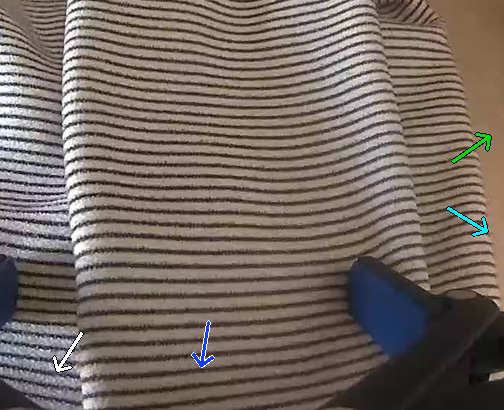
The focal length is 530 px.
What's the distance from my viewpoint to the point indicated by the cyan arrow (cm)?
18.5 cm
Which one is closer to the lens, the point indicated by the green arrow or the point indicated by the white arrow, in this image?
the point indicated by the white arrow
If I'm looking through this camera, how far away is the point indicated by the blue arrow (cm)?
13.0 cm
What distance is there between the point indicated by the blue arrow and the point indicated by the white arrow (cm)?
3.8 cm
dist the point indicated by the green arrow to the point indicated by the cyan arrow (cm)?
5.3 cm
